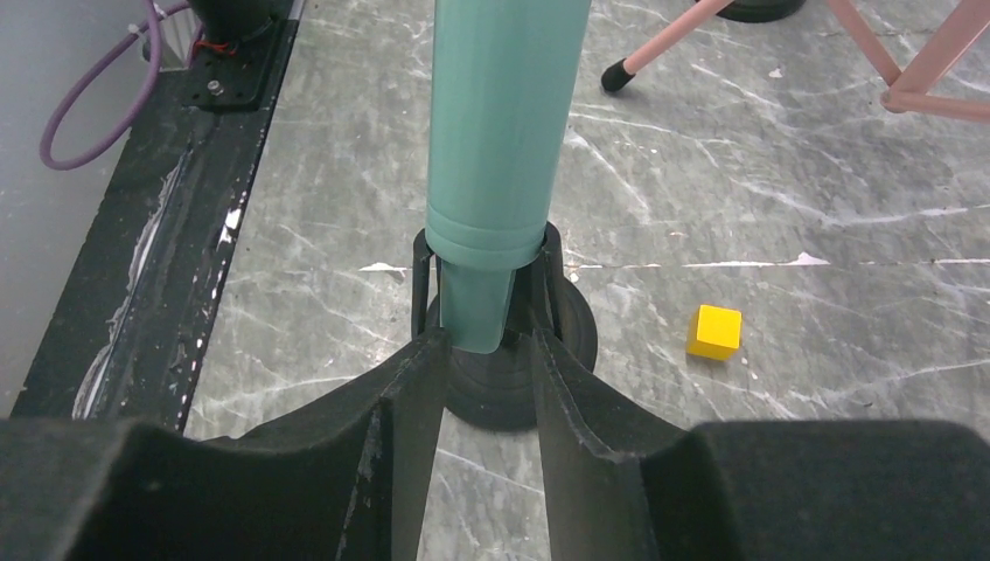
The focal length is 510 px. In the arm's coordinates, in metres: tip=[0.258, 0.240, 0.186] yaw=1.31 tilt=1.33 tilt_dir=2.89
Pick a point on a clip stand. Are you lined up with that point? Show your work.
Clip stand: at (489, 392)
Where the gripper would land if it went straight down: (484, 342)
Gap right in the image ≈ -0.013 m
Gap up in the image ≈ 0.026 m (as if seen from straight overhead; perspective puts the point's pixel below the landing spot)
Image right, in the arm's axes = (cos(yaw), sin(yaw)) = (cos(1.31), sin(1.31)) = (0.258, 0.966)
Image up, in the arm's axes = (-sin(yaw), cos(yaw)) = (-0.966, 0.258)
Move = gap right × image right + gap up × image up = -0.013 × (0.258, 0.966) + 0.026 × (-0.966, 0.258) = (-0.028, -0.006) m
Target = tip + move = (0.258, 0.240) + (-0.028, -0.006) = (0.230, 0.234) m
Length of the move = √((-0.028)² + (-0.006)²) = 0.029 m
Lined up (within 0.02 m)? 0.029 ≥ 0.02, so no
